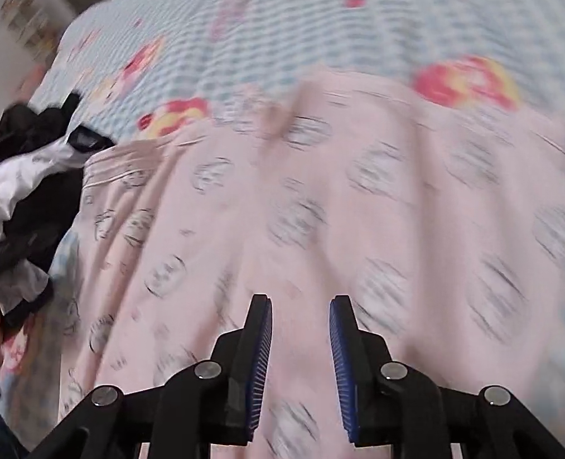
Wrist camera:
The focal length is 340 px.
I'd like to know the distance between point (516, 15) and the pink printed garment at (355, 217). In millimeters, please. The distance is about 312 mm.
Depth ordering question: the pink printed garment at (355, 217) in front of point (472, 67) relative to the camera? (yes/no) yes
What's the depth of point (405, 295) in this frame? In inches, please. Point (405, 295) sits about 7.5 in away.
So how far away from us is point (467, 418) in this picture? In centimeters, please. I'd say 6.6 cm.
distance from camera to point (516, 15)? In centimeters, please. Looks like 26.0 cm.
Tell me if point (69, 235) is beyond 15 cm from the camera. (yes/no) yes
